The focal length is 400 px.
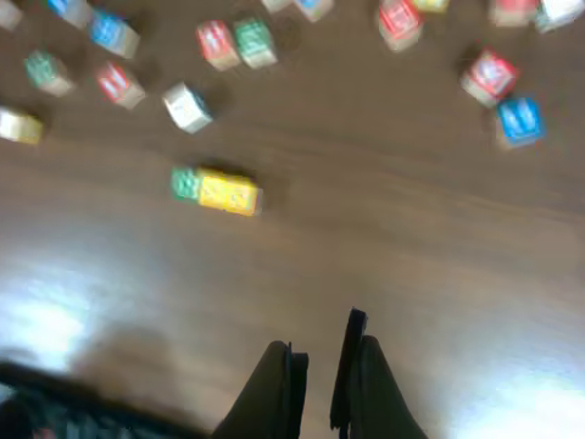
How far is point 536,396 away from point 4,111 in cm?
67.3

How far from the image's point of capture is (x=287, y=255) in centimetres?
43.6

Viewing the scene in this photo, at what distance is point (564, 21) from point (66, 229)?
595 mm

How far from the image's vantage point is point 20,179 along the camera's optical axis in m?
0.511

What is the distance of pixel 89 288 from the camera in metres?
0.492

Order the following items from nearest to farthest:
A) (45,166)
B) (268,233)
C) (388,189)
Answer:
(388,189) < (268,233) < (45,166)

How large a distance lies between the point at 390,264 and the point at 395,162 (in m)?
0.105

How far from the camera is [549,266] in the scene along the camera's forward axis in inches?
14.88

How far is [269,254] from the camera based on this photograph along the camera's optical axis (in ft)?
1.443

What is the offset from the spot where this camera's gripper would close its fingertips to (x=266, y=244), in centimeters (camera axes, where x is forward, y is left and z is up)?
(34.6, 3.0, 0.7)

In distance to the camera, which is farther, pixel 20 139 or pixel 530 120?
pixel 20 139

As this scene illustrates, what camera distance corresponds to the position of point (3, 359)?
0.524 meters

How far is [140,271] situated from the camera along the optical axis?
47.6cm

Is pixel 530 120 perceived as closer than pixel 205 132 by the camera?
Yes

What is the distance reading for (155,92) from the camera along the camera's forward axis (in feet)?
1.530

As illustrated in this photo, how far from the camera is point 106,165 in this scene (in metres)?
0.483

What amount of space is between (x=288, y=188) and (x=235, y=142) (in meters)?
0.080

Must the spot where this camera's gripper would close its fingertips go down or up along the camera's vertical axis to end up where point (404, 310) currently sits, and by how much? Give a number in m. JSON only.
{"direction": "down", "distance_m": 0.060}

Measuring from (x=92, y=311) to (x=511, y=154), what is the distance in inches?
20.04

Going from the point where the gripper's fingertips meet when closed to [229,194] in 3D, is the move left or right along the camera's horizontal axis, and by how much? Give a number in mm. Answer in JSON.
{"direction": "left", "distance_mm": 67}

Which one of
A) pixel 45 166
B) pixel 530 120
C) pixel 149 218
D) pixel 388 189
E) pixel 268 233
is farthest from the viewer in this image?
pixel 45 166

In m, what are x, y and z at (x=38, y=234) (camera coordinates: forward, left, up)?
(0.507, 0.325, -0.019)

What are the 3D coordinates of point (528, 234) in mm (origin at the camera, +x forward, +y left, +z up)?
(382, -231, -15)

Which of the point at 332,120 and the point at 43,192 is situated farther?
the point at 43,192

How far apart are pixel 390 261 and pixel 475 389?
0.504ft

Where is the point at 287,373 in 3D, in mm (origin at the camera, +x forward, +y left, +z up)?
(73, 1, -29)

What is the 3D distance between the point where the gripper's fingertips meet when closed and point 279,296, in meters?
0.347
